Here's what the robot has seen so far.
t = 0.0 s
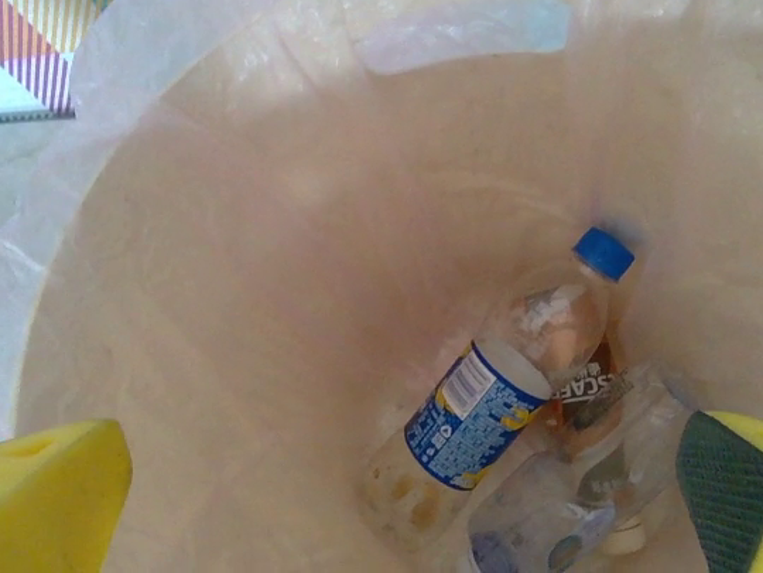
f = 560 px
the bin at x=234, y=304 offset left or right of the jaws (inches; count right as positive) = -3
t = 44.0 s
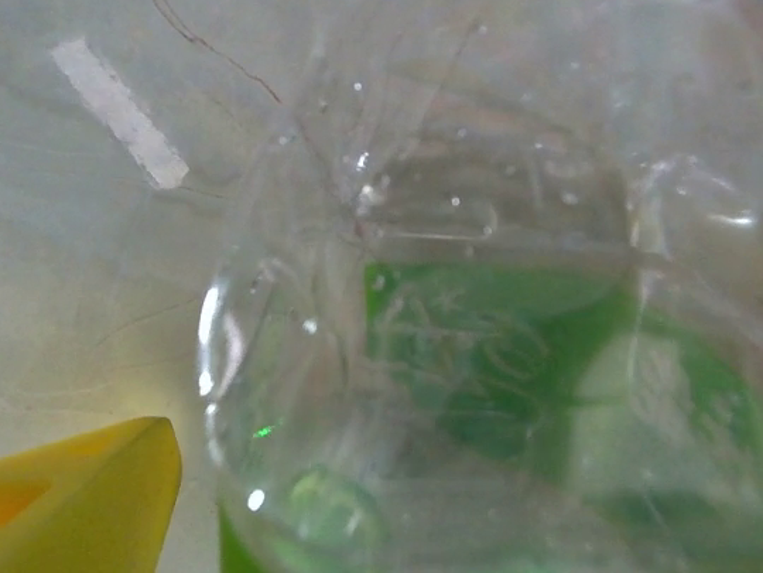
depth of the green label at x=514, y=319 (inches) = 3
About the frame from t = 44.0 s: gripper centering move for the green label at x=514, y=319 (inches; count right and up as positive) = (1, 1)
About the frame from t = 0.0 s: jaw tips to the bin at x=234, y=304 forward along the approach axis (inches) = 6
